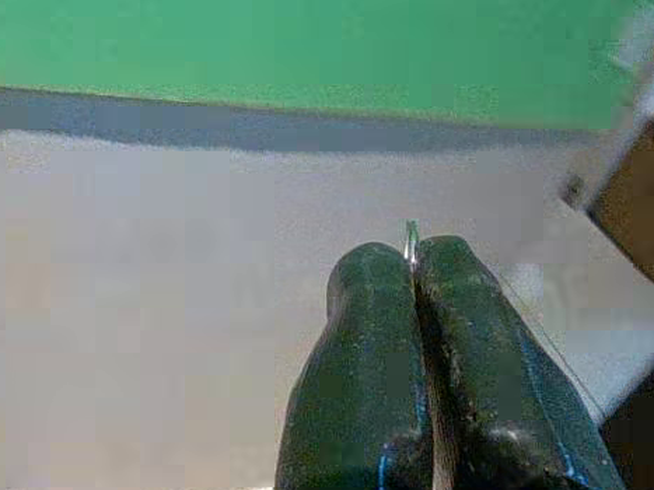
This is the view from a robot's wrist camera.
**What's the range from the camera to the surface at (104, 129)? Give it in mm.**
334 millimeters

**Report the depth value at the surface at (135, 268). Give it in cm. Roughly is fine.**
42 centimeters

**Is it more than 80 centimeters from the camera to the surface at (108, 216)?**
nope

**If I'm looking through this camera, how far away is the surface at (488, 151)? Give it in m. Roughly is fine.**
0.43 meters

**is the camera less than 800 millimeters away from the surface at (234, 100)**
yep

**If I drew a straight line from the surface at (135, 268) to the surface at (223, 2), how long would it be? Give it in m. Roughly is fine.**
0.21 meters

